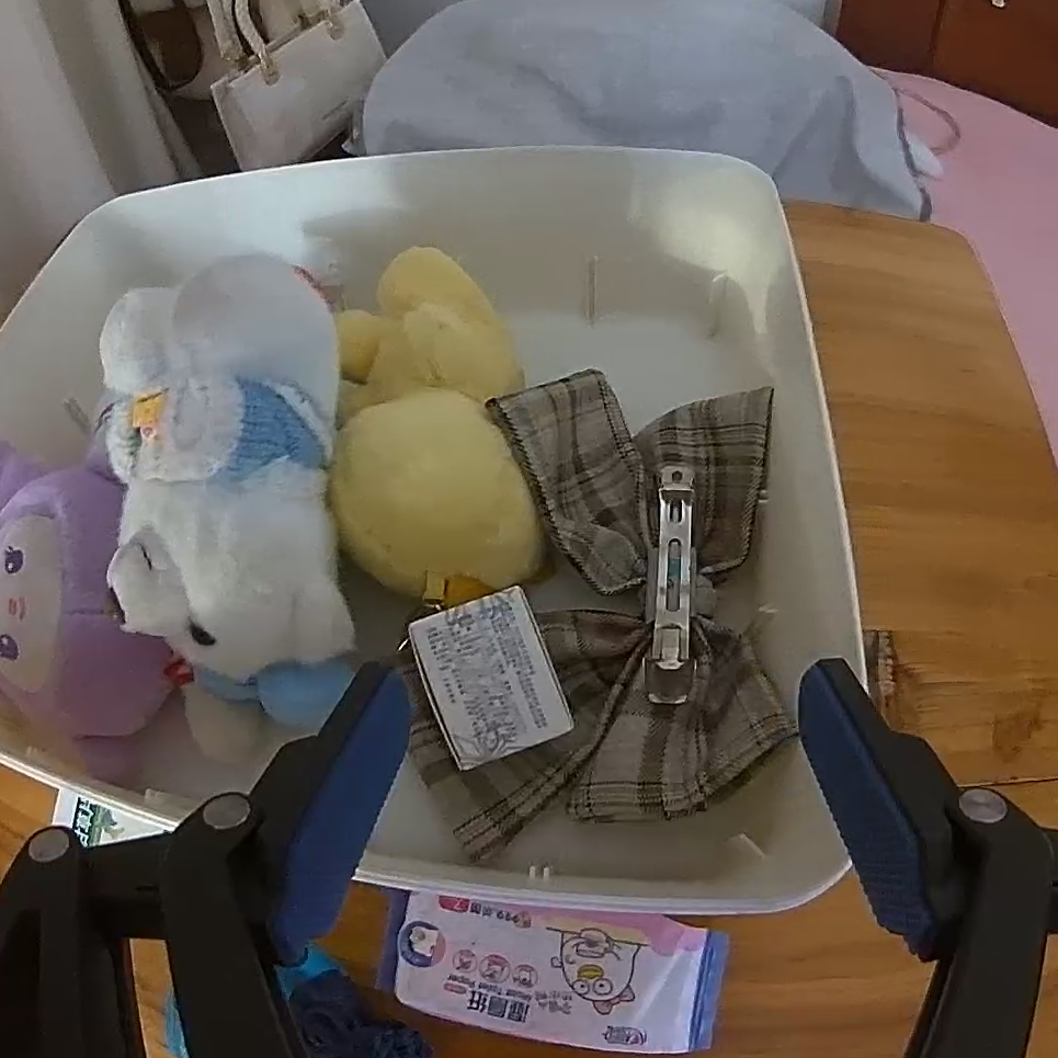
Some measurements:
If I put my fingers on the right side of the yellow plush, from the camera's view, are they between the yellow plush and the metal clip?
Yes
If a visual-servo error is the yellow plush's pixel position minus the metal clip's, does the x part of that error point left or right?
Left
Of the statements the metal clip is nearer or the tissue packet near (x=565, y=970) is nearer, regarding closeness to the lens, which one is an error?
The metal clip is nearer
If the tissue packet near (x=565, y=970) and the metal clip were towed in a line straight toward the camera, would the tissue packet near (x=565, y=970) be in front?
Yes
